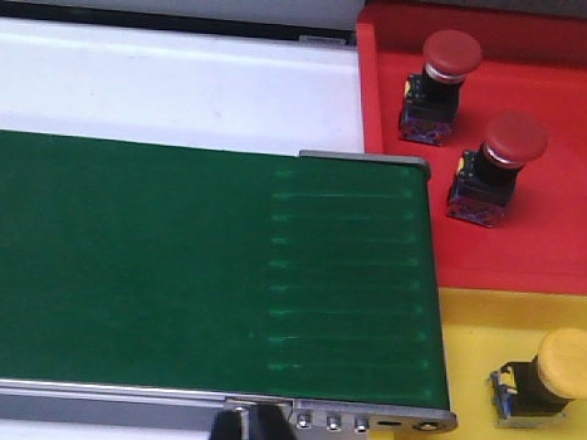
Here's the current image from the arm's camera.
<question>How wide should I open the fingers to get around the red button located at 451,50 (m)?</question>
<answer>~0.036 m</answer>
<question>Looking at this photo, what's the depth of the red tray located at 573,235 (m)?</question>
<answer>~0.434 m</answer>
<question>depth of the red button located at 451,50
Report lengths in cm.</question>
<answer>~40.3 cm</answer>
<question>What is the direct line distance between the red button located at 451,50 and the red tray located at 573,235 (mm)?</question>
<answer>~153 mm</answer>
